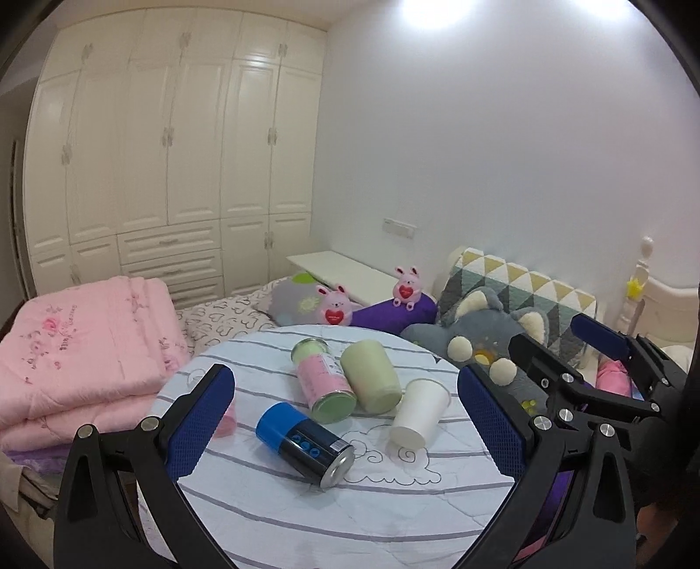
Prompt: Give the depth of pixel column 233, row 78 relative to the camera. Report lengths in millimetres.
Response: Pixel column 233, row 78 sits about 1374 mm away.

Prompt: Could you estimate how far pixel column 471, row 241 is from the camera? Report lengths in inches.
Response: It's about 46.5 in away.

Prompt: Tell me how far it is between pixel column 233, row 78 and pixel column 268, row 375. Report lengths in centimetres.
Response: That's roughly 200.8 cm.

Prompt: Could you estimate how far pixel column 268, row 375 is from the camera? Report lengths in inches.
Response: That's 16.9 in.

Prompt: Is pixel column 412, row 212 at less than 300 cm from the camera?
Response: Yes

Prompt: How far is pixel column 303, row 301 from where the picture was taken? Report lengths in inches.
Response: It's about 51.9 in away.

